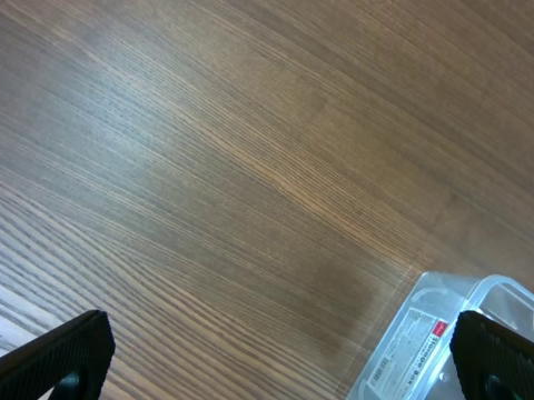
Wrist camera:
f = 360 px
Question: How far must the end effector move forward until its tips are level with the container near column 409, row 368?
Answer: Around 12.0 cm forward.

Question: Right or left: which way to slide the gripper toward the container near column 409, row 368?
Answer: My answer: right.

